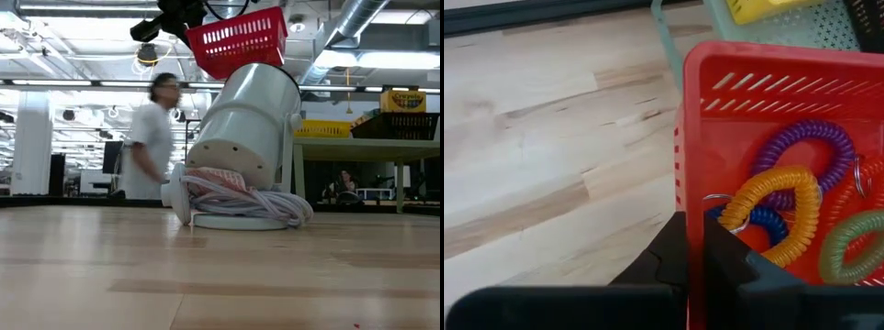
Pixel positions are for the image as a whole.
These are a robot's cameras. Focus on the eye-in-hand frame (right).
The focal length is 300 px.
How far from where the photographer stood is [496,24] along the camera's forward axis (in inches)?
13.22

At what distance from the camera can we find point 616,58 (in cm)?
38.9

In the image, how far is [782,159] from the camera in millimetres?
152

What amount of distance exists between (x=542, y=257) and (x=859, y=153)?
317 millimetres

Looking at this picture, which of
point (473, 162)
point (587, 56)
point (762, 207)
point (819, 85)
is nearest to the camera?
point (819, 85)

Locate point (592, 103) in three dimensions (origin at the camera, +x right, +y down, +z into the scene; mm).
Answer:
(-90, -77, 371)

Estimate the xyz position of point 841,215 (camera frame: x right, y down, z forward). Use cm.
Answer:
(9.5, 2.7, 15.8)

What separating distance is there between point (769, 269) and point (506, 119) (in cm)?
34.5

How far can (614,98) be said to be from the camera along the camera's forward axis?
382mm

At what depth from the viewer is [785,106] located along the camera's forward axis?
0.136 m

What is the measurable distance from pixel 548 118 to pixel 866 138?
313 millimetres

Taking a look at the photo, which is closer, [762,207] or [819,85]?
[819,85]

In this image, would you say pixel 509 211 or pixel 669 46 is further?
pixel 669 46

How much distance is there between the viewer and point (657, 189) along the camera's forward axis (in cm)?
38.8

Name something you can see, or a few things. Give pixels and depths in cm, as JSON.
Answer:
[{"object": "red basket", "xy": [781, 73], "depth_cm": 10.3}]

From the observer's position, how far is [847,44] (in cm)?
34.3

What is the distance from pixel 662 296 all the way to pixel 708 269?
46 millimetres

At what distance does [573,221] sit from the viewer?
13.69 inches
